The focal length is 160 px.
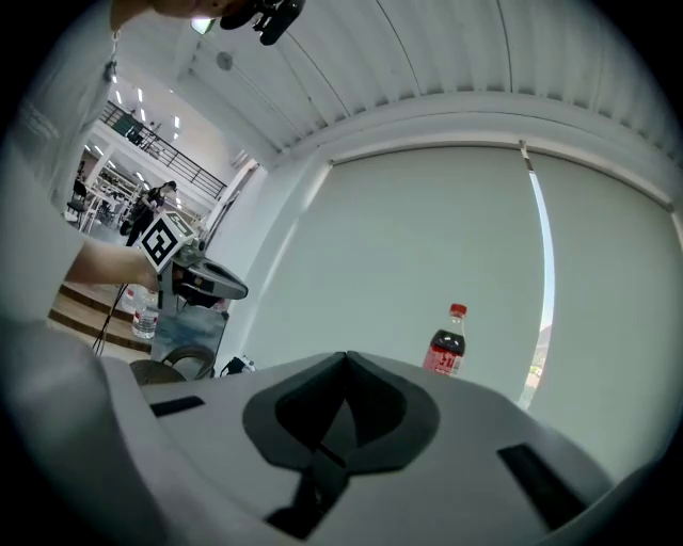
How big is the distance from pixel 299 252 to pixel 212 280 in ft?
3.65

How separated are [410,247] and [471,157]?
32.76 inches

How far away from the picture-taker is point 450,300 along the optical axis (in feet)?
2.08

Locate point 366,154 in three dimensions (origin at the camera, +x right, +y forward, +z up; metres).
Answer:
(0.189, 1.296, 1.131)

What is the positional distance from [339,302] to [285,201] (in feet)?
3.41

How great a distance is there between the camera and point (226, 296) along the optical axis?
0.717 feet

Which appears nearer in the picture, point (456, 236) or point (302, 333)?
point (456, 236)

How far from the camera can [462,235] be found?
0.69m

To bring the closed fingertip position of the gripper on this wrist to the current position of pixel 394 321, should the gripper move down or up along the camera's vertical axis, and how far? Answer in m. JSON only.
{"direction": "down", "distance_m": 0.168}

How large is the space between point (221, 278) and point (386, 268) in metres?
0.75

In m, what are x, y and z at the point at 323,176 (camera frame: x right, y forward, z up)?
(-0.239, 1.557, 1.053)

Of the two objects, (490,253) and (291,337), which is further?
(291,337)

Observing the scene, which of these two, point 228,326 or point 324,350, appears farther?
point 228,326

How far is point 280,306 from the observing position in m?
1.17

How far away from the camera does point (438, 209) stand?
802 millimetres

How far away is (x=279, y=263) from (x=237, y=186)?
226.21 inches

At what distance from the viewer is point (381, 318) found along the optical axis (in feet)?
2.52

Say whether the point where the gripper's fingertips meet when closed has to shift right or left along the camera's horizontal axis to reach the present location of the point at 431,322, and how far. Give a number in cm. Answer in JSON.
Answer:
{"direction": "right", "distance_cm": 38.1}

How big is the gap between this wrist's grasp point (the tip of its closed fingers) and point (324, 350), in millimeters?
852

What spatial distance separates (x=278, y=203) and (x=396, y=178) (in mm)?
1069

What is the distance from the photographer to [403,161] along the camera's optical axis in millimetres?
1068

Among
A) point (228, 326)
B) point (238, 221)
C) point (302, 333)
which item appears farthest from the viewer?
point (238, 221)

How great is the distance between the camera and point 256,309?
51.46 inches

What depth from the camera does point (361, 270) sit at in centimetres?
92.4

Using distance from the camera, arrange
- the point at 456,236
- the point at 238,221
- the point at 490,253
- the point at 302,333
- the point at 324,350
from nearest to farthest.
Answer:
the point at 490,253 < the point at 456,236 < the point at 324,350 < the point at 302,333 < the point at 238,221

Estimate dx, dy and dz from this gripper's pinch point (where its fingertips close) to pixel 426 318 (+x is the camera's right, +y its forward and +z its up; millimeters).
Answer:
(363, 556, -140)

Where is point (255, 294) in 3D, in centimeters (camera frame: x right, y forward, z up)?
(-77.9, 127.4, -17.1)
